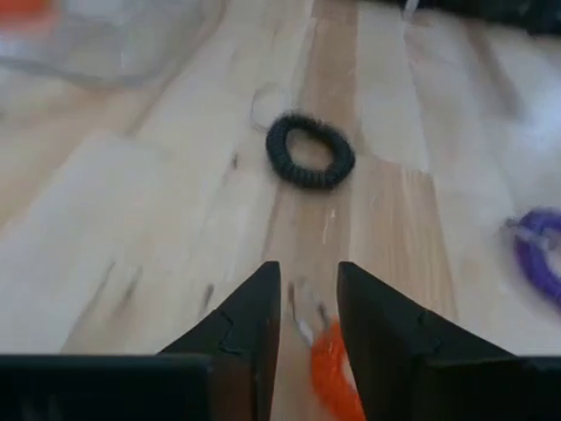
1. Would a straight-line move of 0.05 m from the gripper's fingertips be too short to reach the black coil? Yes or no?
Yes
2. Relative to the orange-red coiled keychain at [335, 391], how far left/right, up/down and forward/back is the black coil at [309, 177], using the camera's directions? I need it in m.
0.002 left, 0.069 up and 0.065 forward
